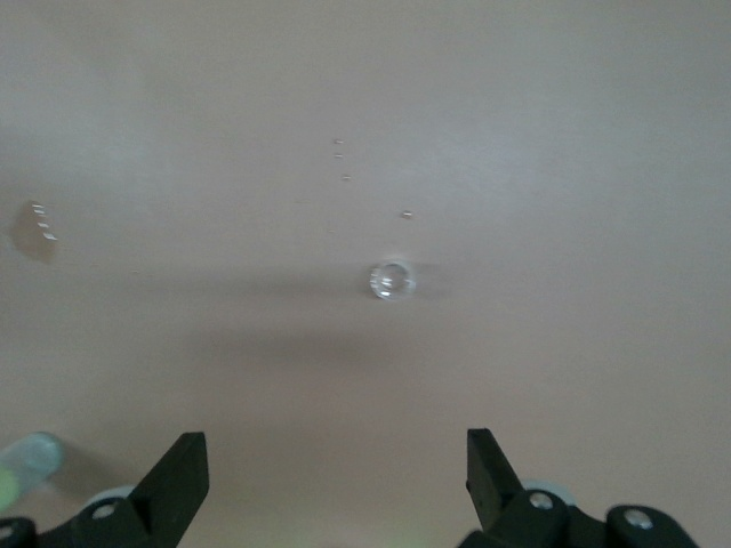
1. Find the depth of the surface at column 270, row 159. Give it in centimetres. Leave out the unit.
60.2
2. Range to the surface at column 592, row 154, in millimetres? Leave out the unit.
566
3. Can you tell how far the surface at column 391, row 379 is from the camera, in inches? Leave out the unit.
24.8
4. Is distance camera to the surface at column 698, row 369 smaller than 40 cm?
no
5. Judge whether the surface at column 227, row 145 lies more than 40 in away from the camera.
no
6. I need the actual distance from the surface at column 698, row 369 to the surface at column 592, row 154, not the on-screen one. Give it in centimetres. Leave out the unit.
32.4
